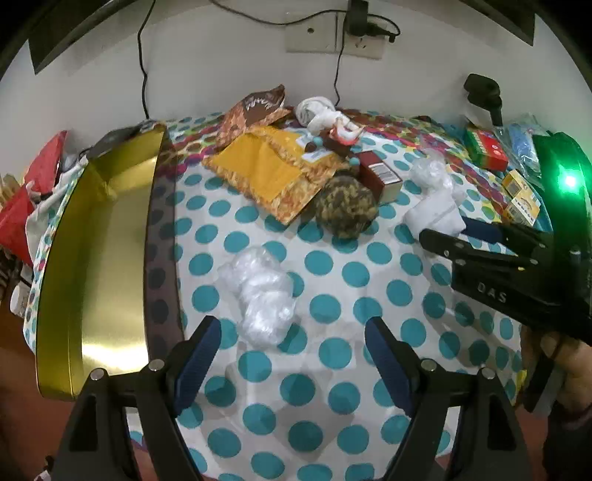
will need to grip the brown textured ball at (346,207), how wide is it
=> Roughly 4.9 centimeters
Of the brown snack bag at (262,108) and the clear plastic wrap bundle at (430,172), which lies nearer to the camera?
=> The clear plastic wrap bundle
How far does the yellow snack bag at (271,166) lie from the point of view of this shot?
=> Roughly 21.0 centimeters
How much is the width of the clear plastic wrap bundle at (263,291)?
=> Roughly 3.8 centimeters
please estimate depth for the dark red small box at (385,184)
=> Roughly 20.6 centimeters
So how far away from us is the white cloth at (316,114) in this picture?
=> Roughly 28.3 centimeters
